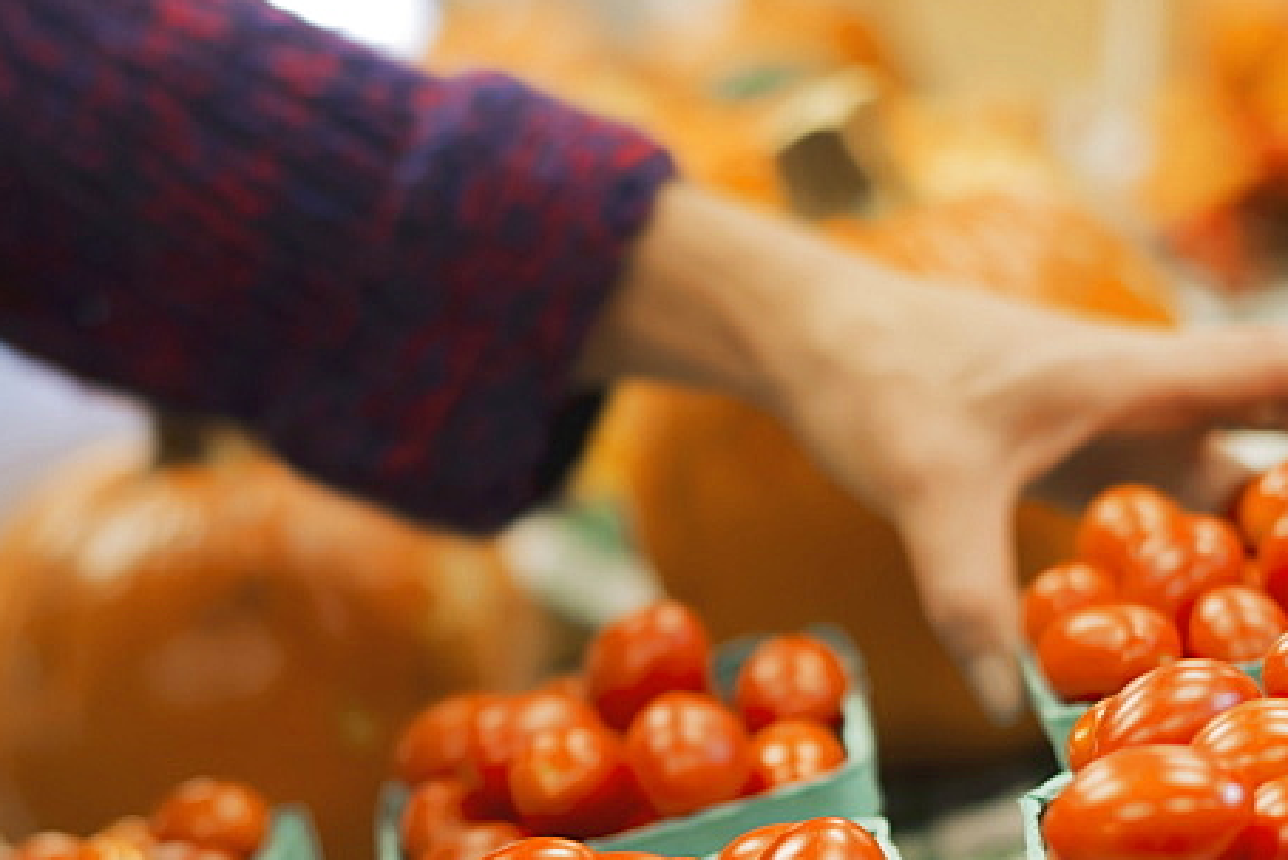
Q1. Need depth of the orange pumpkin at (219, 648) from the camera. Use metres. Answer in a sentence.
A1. From the lens, the orange pumpkin at (219, 648) is about 1.040 metres away.

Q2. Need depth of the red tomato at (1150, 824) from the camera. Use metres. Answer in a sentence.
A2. From the lens, the red tomato at (1150, 824) is about 0.612 metres away.

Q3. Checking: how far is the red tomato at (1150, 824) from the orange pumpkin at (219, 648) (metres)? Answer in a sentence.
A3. The 3D distance between the red tomato at (1150, 824) and the orange pumpkin at (219, 648) comes to 0.478 metres.

